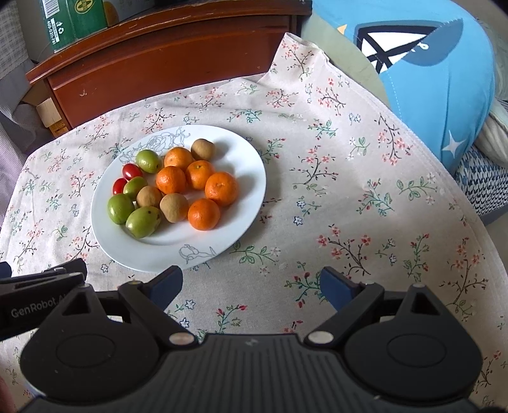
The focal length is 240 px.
(1) Because of the white plate at (x=175, y=244), which side of the frame is the safe lane, right or left?
1: right
2: left
Solution: 1
(2) If a gripper carried one of them right in front of its camera, which would leave less of the scene visible, the green fruit at (x=143, y=221) or the white plate at (x=175, y=244)?
1: the white plate
2: the green fruit
Solution: 1
(3) If the camera were level and pointing due north, would the white plate at (x=175, y=244) be toward the west or east?
1: west
2: east
Solution: 1
(4) If the white plate at (x=175, y=244) and the small orange at (x=203, y=215) were moved into a crowded drawer, which would need the larger clear patch, the small orange at (x=203, y=215) or the white plate at (x=175, y=244)?
1: the white plate
2: the small orange
Solution: 1
